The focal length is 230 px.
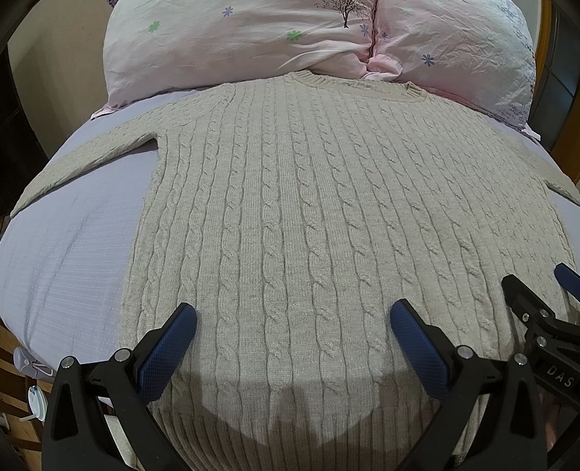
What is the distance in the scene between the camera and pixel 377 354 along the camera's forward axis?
9.4 cm

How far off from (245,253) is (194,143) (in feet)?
0.401

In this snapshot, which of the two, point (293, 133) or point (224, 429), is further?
point (293, 133)

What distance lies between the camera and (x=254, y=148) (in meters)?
0.174

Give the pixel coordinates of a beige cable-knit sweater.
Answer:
(314, 203)

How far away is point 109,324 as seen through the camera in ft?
0.331

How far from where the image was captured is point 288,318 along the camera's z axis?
0.106 m

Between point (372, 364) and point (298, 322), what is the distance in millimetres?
41

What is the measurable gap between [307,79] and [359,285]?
0.266 metres

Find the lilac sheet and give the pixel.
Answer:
[68, 250]

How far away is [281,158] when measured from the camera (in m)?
0.167

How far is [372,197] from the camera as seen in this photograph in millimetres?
145

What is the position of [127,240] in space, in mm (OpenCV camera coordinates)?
(-112, 3, 134)

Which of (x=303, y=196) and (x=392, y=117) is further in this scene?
(x=392, y=117)

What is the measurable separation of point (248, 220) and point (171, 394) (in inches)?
4.19

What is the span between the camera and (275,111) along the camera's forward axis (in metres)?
0.207

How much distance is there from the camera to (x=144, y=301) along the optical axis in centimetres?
10.7

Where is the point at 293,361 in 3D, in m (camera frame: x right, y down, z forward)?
(0.002, 0.057, 0.094)

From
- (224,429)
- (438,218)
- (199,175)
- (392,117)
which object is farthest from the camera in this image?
(392,117)
